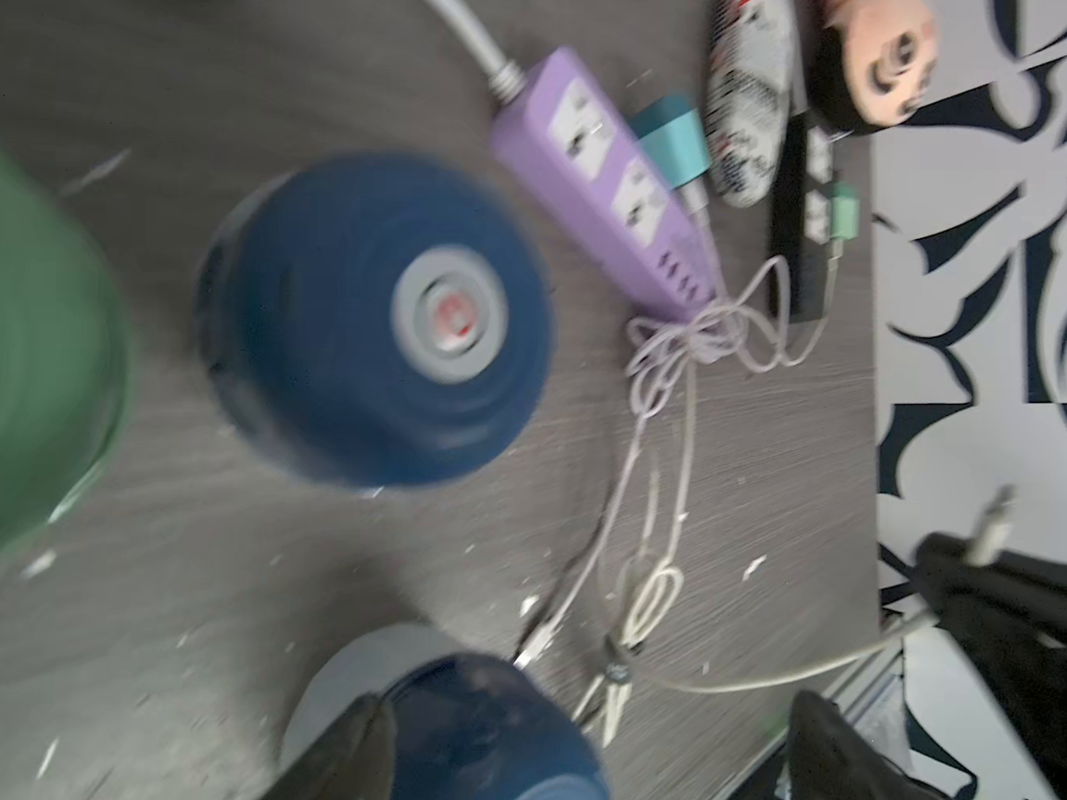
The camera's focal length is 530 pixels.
Operator: Actual length of the purple power strip, please. No need to be exact.
Robot: 6 inches
Operator: Would a 1 inch slot accommodate the purple power strip widthwise?
Robot: No
